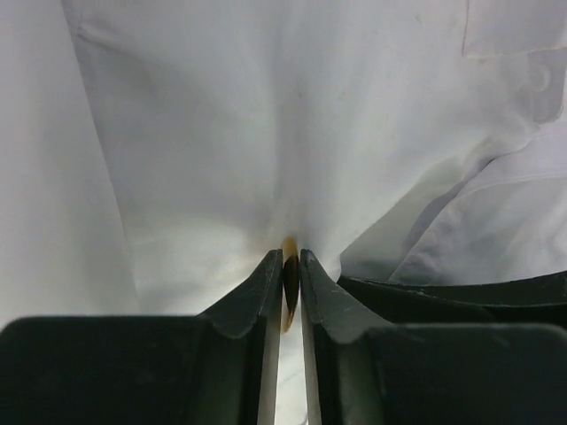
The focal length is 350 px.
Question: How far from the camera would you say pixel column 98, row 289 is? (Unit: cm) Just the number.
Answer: 14.4

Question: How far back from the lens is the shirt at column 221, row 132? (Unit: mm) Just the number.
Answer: 136

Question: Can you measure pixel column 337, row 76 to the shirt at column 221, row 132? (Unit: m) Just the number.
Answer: 0.051

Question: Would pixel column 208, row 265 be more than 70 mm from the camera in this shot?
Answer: Yep

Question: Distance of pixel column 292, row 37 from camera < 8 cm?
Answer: Nope

